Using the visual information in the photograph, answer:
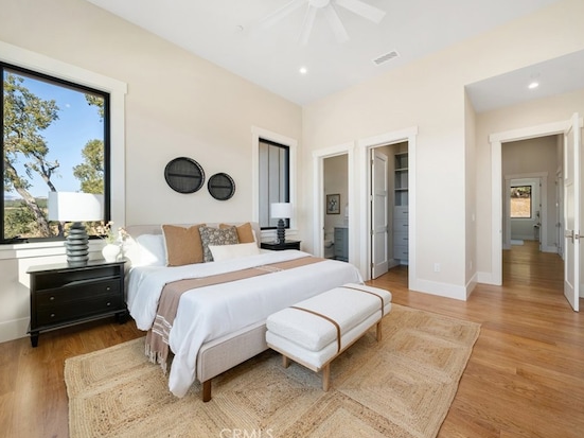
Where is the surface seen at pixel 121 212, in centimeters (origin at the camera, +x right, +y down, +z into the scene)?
(-195, -8, 297)

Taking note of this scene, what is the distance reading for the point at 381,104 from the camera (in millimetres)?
3808

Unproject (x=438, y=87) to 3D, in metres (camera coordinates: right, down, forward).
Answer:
(2.05, -1.83, 3.23)

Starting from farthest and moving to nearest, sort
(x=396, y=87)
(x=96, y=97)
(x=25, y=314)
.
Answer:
(x=396, y=87) > (x=96, y=97) > (x=25, y=314)

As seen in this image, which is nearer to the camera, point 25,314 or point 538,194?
point 25,314

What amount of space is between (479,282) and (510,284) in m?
0.42

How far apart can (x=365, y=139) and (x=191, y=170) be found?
9.05 ft

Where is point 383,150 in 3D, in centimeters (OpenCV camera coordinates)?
(193, -145, 495)

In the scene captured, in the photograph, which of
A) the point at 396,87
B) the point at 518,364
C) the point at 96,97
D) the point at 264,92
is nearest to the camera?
the point at 518,364

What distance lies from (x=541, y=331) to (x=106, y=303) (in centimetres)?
428

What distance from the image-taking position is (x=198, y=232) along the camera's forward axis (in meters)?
3.11

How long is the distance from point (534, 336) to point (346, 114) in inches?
153

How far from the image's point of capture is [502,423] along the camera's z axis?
1.25 m

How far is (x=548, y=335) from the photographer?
6.89ft

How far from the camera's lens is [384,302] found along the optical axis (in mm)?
2086

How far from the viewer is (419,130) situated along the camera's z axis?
3.42m

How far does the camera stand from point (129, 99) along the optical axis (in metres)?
3.05

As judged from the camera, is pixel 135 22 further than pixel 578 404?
Yes

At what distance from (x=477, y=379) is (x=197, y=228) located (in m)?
3.07

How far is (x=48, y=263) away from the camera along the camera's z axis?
2.55 meters

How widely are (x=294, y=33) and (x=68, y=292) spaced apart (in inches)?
144

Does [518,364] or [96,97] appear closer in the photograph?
[518,364]

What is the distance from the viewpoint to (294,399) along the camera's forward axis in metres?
1.53
